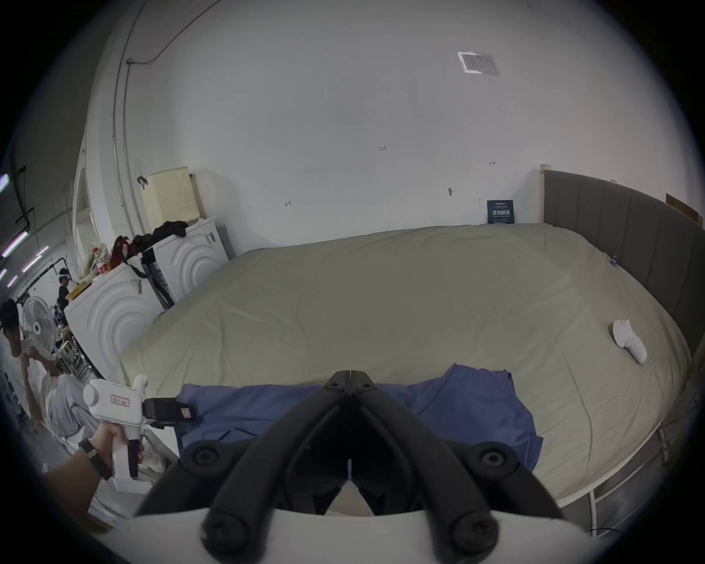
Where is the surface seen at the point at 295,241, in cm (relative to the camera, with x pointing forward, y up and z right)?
(136.1, 27.5, -39.1)

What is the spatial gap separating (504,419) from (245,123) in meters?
1.723

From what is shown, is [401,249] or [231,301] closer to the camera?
[231,301]

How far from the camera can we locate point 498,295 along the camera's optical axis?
1.460 feet

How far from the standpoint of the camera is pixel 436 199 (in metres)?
1.043

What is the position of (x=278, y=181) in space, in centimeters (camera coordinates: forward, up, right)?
(117.9, 64.0, -47.6)

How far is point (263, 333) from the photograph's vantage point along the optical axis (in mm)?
506

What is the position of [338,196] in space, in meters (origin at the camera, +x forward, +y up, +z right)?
(1.155, 0.502, -0.084)

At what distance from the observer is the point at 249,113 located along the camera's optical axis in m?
0.960

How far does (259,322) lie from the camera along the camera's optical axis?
55.2 centimetres

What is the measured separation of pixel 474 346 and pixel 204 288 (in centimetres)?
117.1

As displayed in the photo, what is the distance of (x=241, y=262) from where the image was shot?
1160 mm

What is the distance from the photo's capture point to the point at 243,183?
122.3cm

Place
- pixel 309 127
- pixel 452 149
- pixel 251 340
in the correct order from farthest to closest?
pixel 309 127 → pixel 452 149 → pixel 251 340

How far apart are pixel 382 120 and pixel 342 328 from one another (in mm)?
1073

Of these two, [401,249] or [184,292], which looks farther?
[184,292]

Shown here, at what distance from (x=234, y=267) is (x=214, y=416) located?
39.36 inches

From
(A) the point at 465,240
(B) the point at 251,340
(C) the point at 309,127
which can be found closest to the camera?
(B) the point at 251,340

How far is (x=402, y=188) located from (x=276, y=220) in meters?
0.840

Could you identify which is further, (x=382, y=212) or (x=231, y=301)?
(x=382, y=212)

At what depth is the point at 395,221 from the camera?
1.158 m

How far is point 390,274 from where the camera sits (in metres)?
0.655

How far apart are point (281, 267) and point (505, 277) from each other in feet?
2.882
